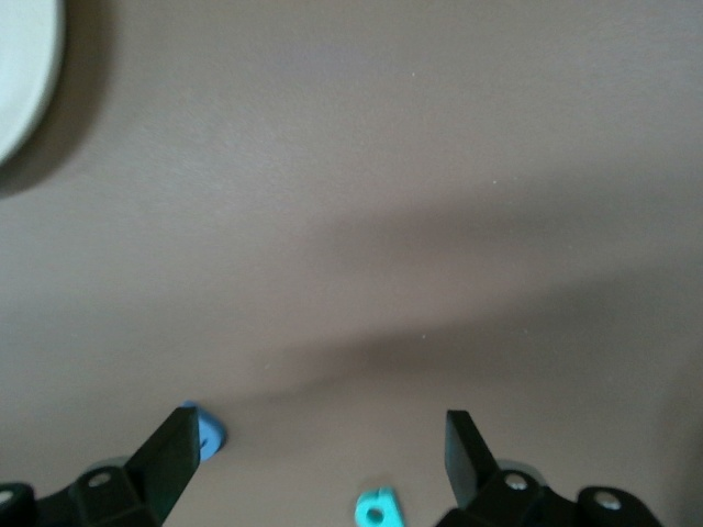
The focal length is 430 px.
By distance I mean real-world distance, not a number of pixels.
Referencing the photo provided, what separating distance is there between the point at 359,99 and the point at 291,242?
0.270 feet

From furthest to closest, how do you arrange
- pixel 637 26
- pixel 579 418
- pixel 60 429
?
pixel 60 429 → pixel 579 418 → pixel 637 26

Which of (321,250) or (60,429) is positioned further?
(60,429)

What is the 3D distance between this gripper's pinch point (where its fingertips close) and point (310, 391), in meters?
0.086

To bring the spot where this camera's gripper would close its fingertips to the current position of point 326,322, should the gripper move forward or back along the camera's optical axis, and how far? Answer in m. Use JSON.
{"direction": "forward", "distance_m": 0.075}

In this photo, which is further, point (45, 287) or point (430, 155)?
point (45, 287)

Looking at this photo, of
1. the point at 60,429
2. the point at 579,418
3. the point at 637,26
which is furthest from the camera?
the point at 60,429

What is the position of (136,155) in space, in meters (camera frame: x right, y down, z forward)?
(-0.118, -0.059, 0.228)

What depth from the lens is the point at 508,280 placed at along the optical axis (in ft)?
0.747

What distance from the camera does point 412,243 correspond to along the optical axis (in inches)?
8.94

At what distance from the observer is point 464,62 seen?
0.686 ft

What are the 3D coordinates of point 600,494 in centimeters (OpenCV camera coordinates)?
(5.7, 5.3, 9.8)

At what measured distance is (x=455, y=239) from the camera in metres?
0.225

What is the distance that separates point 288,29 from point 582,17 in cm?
14.3

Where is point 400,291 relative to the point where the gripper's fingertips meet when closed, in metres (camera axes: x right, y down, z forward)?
(0.036, -0.045, 0.069)

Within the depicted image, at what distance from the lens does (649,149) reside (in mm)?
211

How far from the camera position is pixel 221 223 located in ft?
0.761

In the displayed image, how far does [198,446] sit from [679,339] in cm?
24.5

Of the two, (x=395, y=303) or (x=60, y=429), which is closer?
(x=395, y=303)

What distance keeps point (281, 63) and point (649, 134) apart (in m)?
0.188

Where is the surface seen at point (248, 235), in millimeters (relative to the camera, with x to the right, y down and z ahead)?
(-58, -16, 232)

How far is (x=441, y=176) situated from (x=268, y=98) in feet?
0.320

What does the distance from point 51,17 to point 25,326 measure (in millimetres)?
171

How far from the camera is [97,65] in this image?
22.1 cm

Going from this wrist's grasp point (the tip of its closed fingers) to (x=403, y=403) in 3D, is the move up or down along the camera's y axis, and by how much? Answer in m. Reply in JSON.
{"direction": "down", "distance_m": 0.020}

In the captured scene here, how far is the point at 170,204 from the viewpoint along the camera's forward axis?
23.2 cm

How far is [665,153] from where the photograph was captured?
21.0cm
